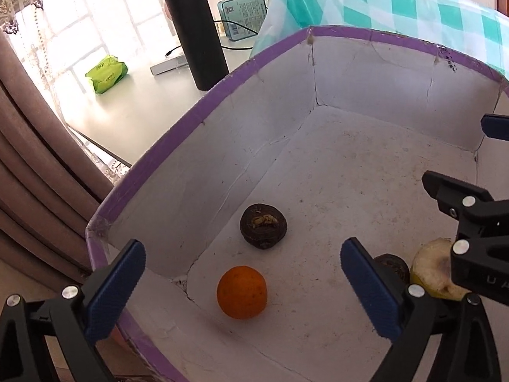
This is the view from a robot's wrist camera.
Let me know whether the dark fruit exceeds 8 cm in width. no
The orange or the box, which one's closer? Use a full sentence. Between the orange and the box, the nearer to the camera turns out to be the orange.
